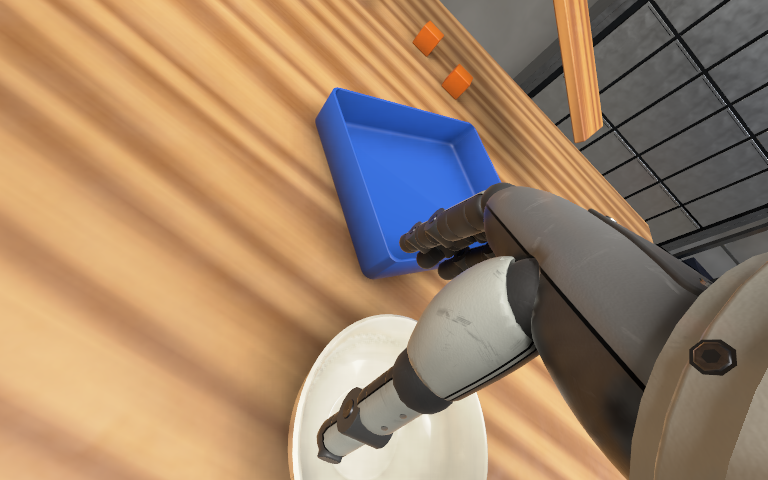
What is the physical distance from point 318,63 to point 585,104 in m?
0.317

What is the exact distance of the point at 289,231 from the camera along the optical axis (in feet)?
0.896

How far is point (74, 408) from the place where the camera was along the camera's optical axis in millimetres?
163

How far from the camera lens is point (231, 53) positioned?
0.321 metres

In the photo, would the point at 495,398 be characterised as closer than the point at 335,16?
Yes

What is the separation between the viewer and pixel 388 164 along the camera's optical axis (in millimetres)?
379

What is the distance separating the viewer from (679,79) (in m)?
1.916

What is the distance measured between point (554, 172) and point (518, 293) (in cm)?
69.7

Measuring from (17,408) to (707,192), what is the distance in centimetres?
316.9

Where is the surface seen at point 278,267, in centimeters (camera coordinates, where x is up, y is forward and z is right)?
(-2.1, 25.4, -8.0)

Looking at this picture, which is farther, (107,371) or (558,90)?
(558,90)

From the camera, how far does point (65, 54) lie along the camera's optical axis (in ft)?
0.766

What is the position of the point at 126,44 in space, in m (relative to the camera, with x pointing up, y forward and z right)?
(0.153, 0.263, -0.201)

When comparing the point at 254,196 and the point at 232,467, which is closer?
the point at 232,467

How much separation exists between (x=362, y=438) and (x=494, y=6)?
3.370 metres

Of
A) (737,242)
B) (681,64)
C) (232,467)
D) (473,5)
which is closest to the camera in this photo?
(232,467)

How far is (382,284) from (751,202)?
121.41 inches

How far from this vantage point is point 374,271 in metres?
0.282

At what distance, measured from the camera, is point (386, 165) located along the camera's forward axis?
1.235 feet

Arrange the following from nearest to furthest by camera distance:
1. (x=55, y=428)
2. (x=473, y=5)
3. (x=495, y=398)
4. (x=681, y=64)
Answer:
(x=55, y=428), (x=495, y=398), (x=681, y=64), (x=473, y=5)

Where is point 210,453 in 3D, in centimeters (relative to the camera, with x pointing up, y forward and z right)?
(-11.7, 18.5, -9.5)

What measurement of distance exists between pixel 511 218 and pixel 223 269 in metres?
0.203

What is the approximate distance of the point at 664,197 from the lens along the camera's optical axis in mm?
2376
